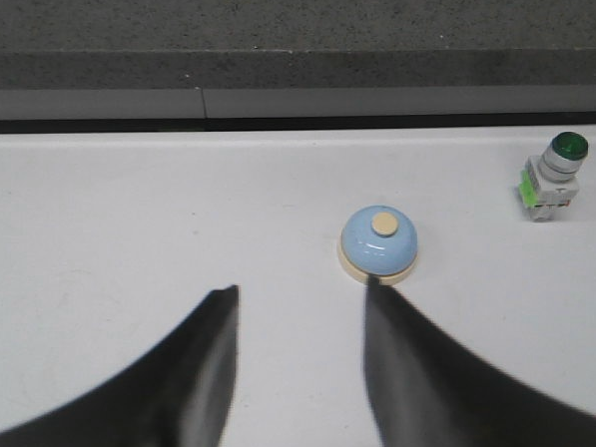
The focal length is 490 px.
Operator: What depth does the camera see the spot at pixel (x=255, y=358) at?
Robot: around 0.351m
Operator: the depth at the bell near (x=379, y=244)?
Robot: around 0.367m
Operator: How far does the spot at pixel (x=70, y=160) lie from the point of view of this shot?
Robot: around 0.451m
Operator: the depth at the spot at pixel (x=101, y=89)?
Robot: around 0.434m
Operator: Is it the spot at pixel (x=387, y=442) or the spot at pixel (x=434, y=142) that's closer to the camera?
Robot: the spot at pixel (x=387, y=442)
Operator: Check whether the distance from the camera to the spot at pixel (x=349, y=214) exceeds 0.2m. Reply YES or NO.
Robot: YES
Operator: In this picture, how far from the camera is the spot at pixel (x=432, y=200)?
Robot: around 0.433m
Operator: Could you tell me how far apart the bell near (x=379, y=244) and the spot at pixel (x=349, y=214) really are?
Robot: around 0.065m
